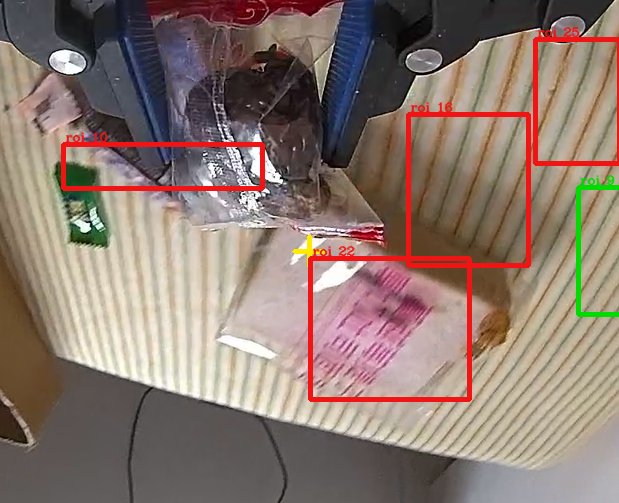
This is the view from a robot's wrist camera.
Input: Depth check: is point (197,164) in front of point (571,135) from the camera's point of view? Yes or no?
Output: yes
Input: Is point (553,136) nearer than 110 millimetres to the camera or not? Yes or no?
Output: no
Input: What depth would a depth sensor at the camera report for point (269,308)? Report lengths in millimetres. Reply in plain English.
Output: Its depth is about 207 millimetres.
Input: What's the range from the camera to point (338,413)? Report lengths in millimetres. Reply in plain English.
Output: Roughly 307 millimetres from the viewpoint.
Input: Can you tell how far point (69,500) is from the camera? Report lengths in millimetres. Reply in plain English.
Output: Close to 508 millimetres.
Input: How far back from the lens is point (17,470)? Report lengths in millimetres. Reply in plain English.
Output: 518 millimetres, roughly.
